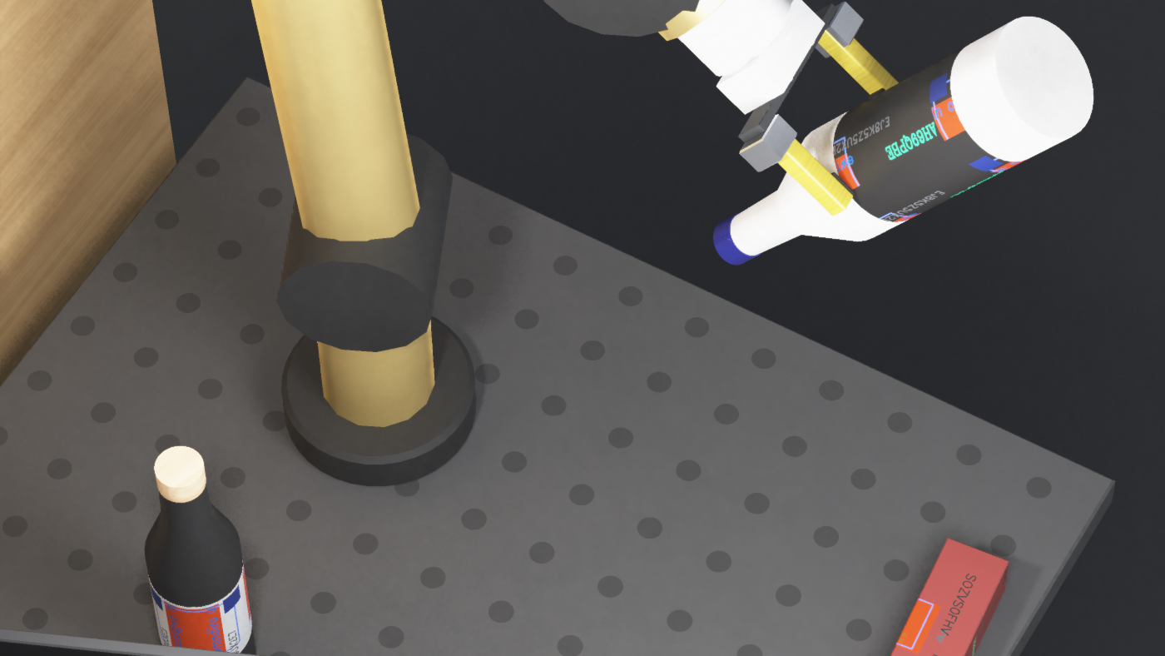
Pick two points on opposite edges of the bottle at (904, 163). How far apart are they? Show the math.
Real size ≈ 7.5 cm
Endpoints: (870, 99), (929, 208)
Apparent size = √((929 − 870)² + (208 − 99)²) = 124 px
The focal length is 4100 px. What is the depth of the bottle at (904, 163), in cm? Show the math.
Distance = focal length × real size / apparent size = 4100 × 7.5 / 124 = 248.0 cm
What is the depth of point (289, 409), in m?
2.757
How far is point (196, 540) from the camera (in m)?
2.534
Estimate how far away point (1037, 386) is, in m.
3.722
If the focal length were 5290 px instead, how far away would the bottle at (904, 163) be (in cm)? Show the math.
Distance = focal length × real size / apparent size = 5290 × 7.5 / 124 = 320.0 cm
